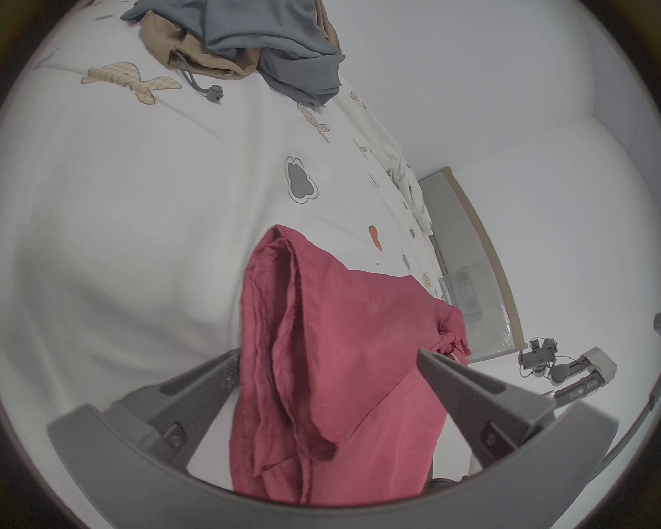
Can you tell how far point (350, 190) is from the camera? Measure in inches. A rough figure will do. 10
Is point (394, 198) set back farther from the camera than point (225, 350)? yep
Farther one, point (486, 242) or point (286, 144)? point (486, 242)
Camera distance of point (460, 149)? Measure in inches. A rough figure will do. 43
What's the straight distance from point (486, 242) over to point (350, 190)? Measure in inches. A rough figure will do. 50
depth from camera for point (456, 247)
Measure in inches. A rough figure will do. 43
How far apart, point to point, are point (460, 149) and point (456, 247)? Measure in inches. A rough figure will do. 33
What's the straight distance from point (394, 198) over to point (286, 144)? Measure in inches. A rough figure will do. 18
